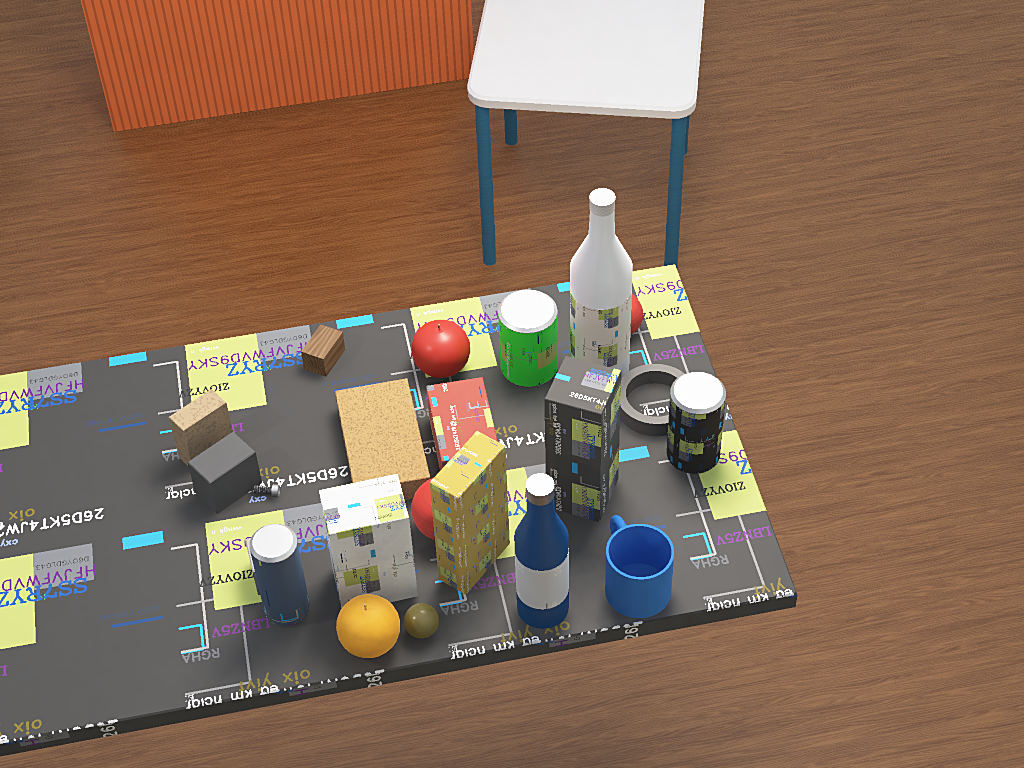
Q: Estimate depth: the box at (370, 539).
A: Around 1.99 m.
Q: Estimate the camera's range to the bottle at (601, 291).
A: Close to 2.16 m.
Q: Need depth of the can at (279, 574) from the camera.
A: That's 1.99 m.
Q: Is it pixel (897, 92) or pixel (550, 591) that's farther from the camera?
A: Pixel (897, 92) is farther.
